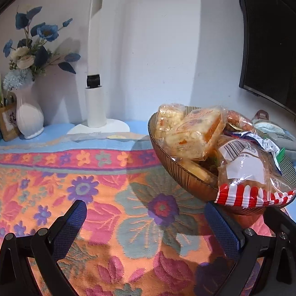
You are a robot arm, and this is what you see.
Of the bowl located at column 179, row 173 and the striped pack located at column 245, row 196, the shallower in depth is the striped pack.
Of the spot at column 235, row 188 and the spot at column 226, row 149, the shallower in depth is the spot at column 235, row 188.
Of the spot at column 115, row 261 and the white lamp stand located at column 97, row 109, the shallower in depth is the spot at column 115, row 261.
